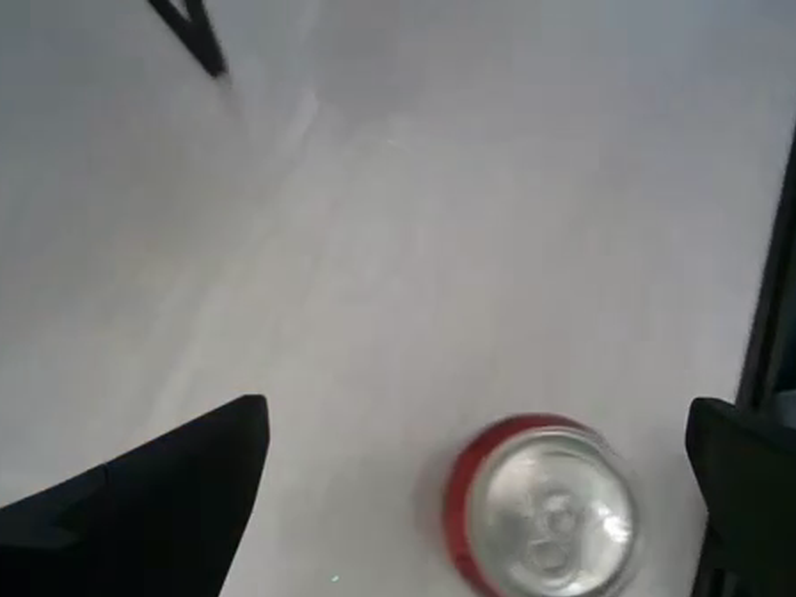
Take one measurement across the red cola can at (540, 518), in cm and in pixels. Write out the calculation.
Physical span ≈ 6.2 cm
Endpoints: (454, 562), (624, 477)
Span in pixels = √((624 - 454)² + (562 - 477)²) = 190 px
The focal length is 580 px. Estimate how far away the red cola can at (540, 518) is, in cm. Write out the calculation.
Depth = focal length · physical span / span in pixels = 580 · 6.2 / 190 = 18.9 cm
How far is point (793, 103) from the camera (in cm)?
37.1
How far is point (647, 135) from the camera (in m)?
0.356
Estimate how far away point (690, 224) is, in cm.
34.3
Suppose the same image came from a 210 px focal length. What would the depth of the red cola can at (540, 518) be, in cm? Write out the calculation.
Depth = focal length · physical span / span in pixels = 210 · 6.2 / 190 = 6.9 cm
